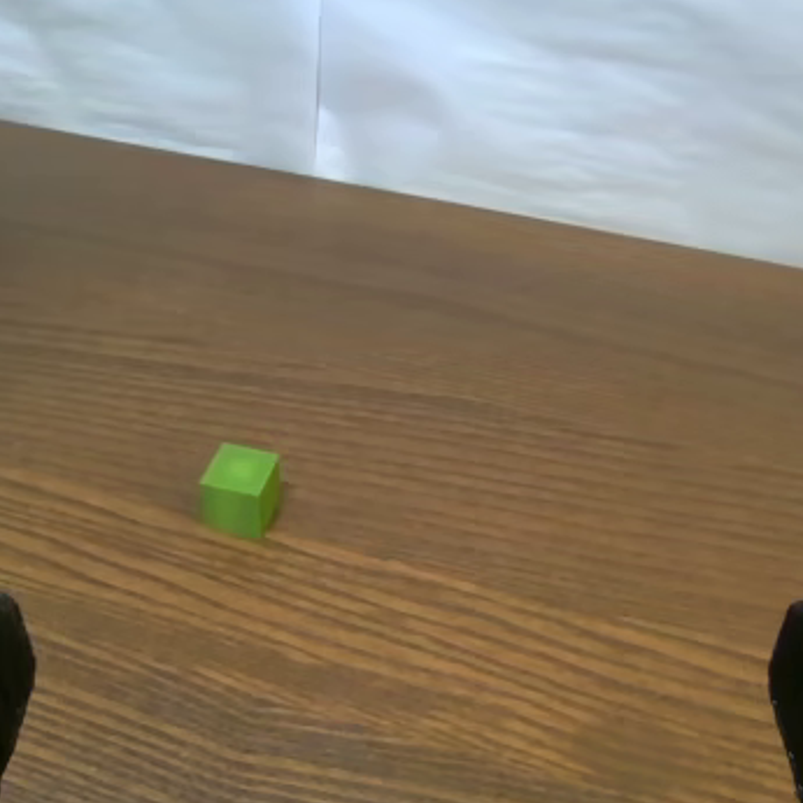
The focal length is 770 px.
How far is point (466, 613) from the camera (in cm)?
30.5
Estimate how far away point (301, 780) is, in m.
0.243
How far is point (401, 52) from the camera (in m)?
0.575
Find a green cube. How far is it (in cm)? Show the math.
Pixel: (243, 478)
Endpoints: (230, 532), (249, 451)
Apparent size = sqrt((249 - 230)^2 + (532 - 451)^2) = 83 px
Physical size ≈ 3.6 cm
Distance = focal length * physical size / apparent size = 770 * 3.6 / 83 = 33.4 cm
